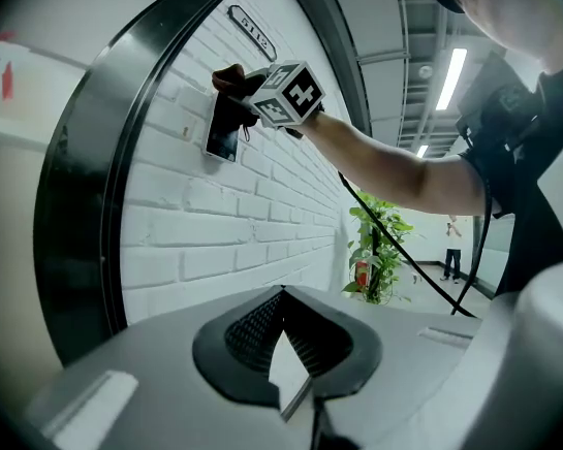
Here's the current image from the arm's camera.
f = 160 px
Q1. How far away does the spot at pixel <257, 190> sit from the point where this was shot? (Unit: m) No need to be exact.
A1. Around 0.42 meters.

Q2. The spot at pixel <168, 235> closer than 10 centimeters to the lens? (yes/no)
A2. No.

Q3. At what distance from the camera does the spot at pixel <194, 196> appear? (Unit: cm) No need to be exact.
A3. It's 27 centimeters away.

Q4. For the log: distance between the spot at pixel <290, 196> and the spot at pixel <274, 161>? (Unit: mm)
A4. The distance is about 151 millimeters.

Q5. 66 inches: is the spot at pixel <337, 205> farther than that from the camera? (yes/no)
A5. No.

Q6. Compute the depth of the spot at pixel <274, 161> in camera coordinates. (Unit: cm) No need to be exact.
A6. The camera is 48 centimeters from the spot at pixel <274, 161>.

